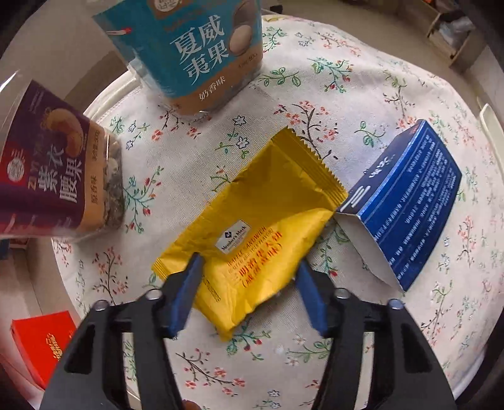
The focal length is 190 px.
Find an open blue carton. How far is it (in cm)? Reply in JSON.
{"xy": [406, 202], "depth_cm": 7.9}
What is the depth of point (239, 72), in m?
0.119
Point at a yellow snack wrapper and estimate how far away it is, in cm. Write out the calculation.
Location: (258, 220)
Opposite edges: (216, 195), (295, 272)
Apparent span = √((295 − 216)² + (272 − 195)²) = 110 px
Actual span ≈ 6.1 cm
Depth = focal length × actual span / apparent span = 190 × 6.1 / 110 = 10.5 cm
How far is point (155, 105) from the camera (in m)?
0.147
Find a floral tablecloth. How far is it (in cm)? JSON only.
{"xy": [220, 372], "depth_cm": 11.0}
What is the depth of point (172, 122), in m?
0.142
